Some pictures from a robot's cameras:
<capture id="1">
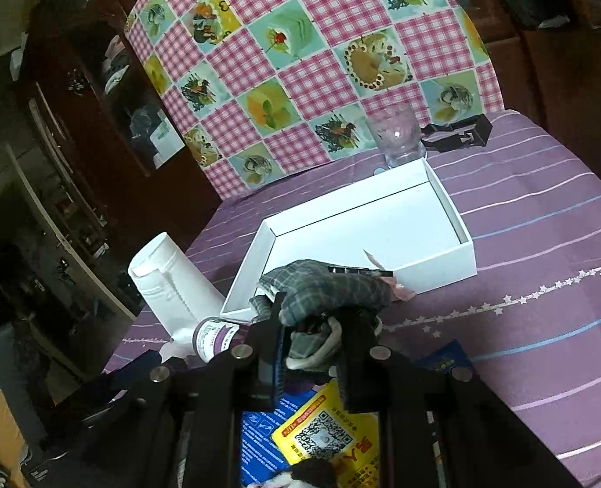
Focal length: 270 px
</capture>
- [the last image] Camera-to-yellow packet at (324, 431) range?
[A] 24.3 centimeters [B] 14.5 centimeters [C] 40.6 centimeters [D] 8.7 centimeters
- [B] 14.5 centimeters
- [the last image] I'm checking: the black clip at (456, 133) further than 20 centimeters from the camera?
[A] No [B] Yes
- [B] Yes
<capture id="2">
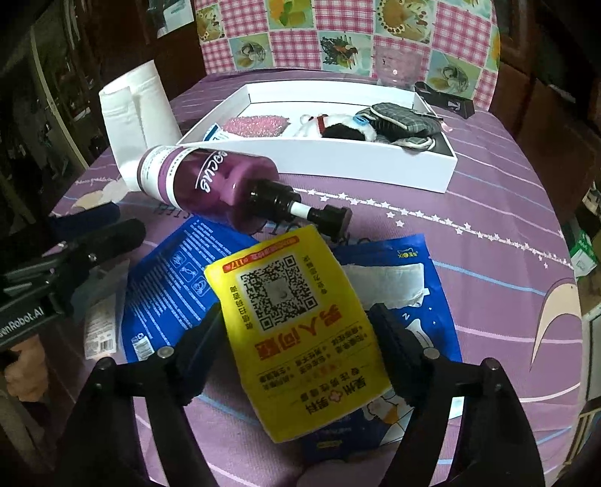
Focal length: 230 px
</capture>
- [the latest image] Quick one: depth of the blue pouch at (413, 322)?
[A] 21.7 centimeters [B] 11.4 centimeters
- [B] 11.4 centimeters
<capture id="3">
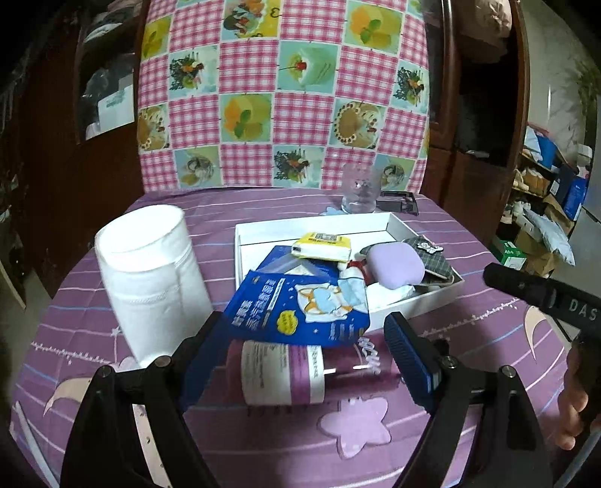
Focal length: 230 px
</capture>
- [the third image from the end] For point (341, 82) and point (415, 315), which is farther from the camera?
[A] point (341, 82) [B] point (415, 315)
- [A] point (341, 82)
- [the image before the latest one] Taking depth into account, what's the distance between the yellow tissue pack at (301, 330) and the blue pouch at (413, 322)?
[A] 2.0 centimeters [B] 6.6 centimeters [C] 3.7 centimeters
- [B] 6.6 centimeters
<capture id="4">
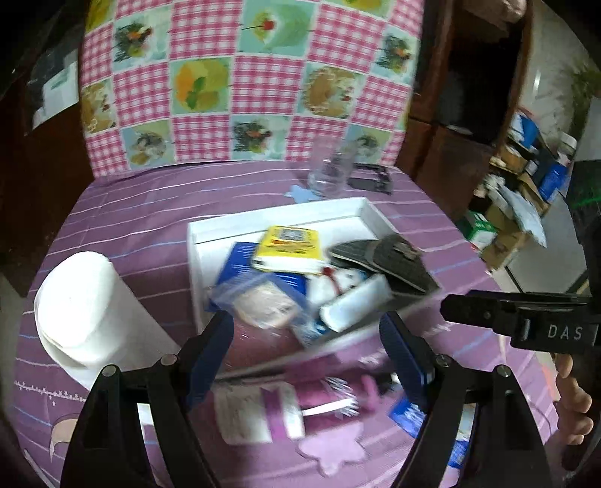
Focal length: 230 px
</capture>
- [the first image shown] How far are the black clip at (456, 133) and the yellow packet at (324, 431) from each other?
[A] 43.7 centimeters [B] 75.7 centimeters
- [A] 43.7 centimeters
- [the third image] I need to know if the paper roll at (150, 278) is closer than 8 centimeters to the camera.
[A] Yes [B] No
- [B] No
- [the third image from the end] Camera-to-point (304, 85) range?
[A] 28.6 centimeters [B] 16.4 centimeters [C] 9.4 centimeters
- [A] 28.6 centimeters
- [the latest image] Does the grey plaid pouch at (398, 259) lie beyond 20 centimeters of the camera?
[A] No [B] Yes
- [B] Yes
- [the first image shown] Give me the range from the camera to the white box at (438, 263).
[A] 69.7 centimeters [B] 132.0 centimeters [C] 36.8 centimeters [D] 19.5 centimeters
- [D] 19.5 centimeters
